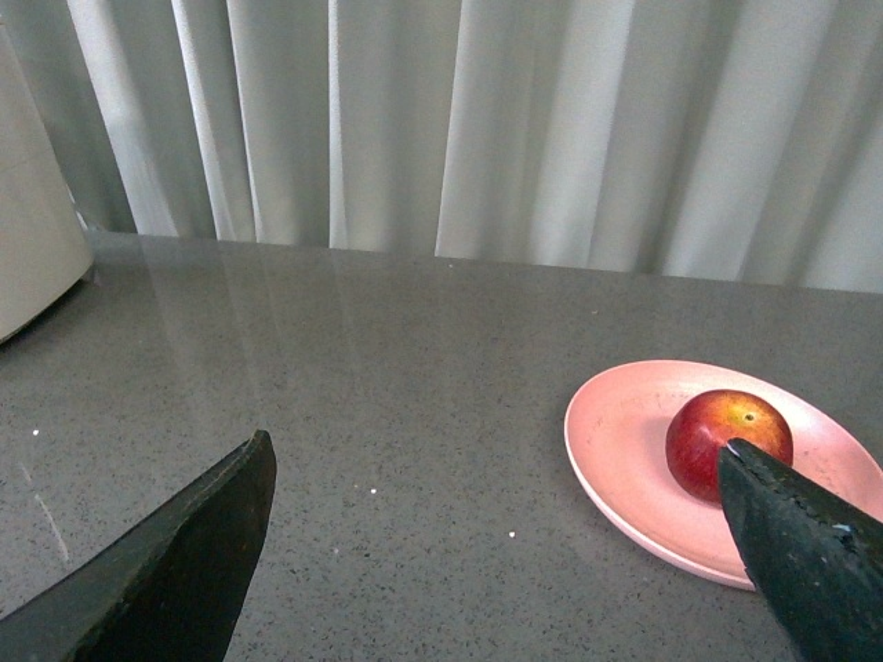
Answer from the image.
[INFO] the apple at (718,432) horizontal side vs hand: right
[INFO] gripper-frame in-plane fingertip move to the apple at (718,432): 177 millimetres to the right, 168 millimetres down
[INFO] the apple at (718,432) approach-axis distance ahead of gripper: 208 millimetres
